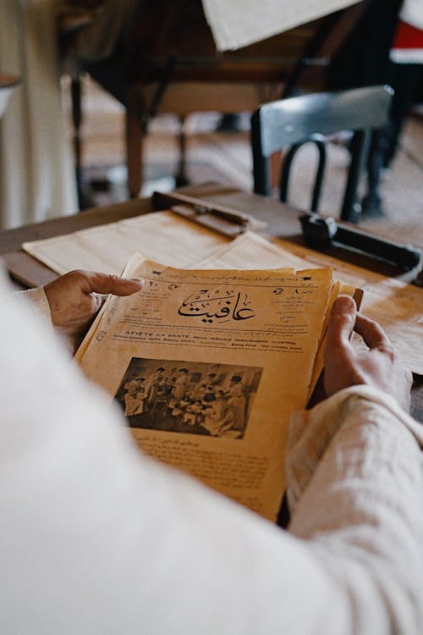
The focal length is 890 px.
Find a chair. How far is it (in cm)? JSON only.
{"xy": [314, 130], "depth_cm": 237.0}
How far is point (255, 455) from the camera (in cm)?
132.4
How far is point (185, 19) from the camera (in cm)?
329.1
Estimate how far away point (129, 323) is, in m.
1.539
